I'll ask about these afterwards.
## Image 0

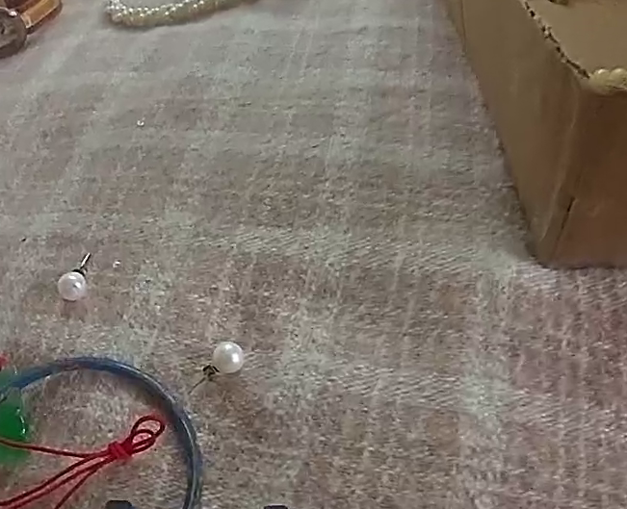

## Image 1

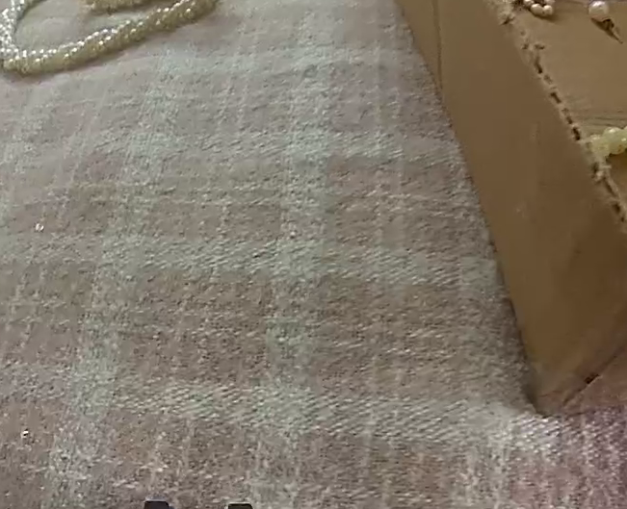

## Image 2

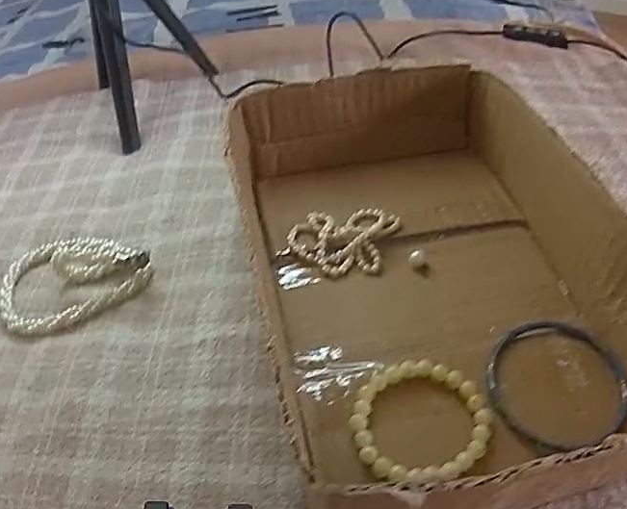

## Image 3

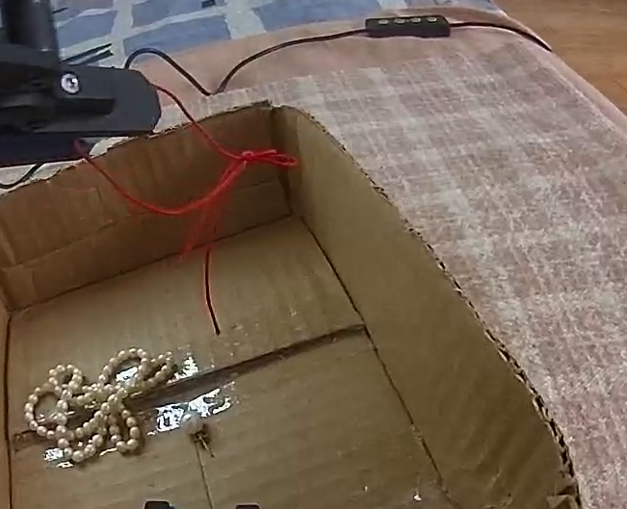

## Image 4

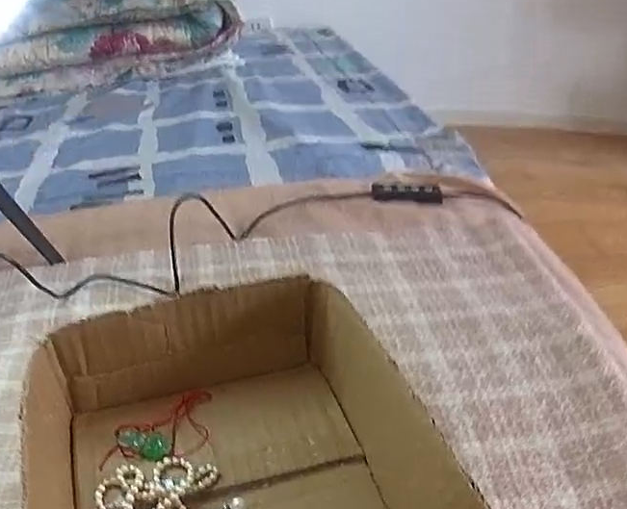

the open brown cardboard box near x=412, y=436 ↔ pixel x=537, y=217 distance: 114.4 cm
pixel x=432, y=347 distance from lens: 38.9 cm
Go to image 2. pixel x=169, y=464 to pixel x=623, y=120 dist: 43.3 cm
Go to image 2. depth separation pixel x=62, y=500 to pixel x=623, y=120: 20.8 cm
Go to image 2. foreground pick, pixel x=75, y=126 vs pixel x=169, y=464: pixel x=169, y=464
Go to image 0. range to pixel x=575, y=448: 13.0 cm
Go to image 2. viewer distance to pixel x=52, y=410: 26.7 cm
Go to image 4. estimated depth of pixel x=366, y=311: 42.3 cm
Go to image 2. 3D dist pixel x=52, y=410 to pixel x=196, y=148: 23.7 cm
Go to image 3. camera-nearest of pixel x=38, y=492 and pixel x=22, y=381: pixel x=38, y=492
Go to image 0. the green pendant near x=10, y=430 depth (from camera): 14.2 cm
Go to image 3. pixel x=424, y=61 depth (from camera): 42.2 cm
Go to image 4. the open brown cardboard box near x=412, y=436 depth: 26.1 cm
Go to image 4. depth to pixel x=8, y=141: 83.0 cm
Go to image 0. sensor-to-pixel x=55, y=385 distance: 15.1 cm
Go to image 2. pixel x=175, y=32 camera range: 49.6 cm
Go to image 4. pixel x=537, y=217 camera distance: 128.9 cm
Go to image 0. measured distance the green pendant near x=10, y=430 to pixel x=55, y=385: 1.8 cm
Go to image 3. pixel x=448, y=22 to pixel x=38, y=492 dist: 47.0 cm
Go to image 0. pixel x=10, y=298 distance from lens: 17.1 cm
